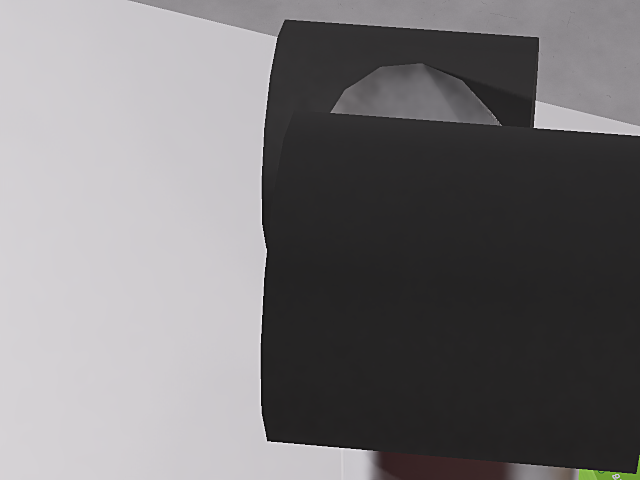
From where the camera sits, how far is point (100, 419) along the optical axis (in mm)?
1230

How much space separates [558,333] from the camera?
1.560 ft

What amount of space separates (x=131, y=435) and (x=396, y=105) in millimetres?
630

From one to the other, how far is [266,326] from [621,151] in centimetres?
8.2

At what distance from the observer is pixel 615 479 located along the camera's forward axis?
1.163 meters

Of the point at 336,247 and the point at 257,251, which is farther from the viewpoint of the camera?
the point at 257,251

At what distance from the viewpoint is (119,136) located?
4.454 ft

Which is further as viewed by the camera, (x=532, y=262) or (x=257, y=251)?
(x=257, y=251)

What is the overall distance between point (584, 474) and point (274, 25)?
1.330 metres

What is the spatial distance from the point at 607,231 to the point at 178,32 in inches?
37.49

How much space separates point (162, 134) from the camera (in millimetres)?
1358

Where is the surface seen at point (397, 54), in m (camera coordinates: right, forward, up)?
(0.023, 0.714, 0.056)

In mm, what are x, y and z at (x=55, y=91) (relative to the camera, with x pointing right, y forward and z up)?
(-153, 1382, 86)

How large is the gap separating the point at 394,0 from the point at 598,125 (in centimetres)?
114.0

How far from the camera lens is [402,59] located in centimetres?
71.3

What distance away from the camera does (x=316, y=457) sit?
1211mm

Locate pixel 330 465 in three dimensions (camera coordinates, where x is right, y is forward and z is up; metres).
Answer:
(0.005, 1.207, -0.114)

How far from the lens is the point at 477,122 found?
592 mm

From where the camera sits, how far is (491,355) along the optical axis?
0.478 meters
